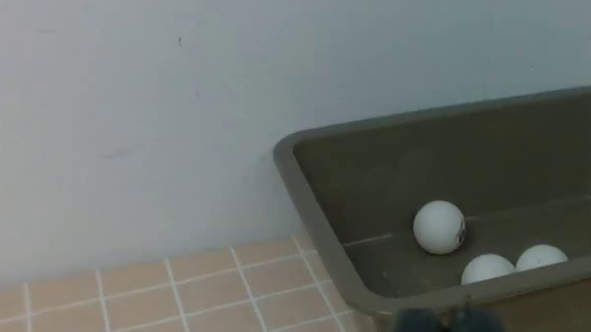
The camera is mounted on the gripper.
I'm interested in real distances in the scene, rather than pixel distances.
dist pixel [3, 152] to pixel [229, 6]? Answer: Just about 17.9 centimeters.
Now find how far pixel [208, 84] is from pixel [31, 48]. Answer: Just about 11.4 centimeters.
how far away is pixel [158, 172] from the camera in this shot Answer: About 66.2 centimeters.
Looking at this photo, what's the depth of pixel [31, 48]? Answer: It's roughly 59.9 centimeters from the lens.
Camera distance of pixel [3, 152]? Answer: Looks like 62.9 centimeters.
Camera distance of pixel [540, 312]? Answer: It's about 51.7 centimeters away.
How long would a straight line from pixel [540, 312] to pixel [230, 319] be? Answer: About 21.6 centimeters.
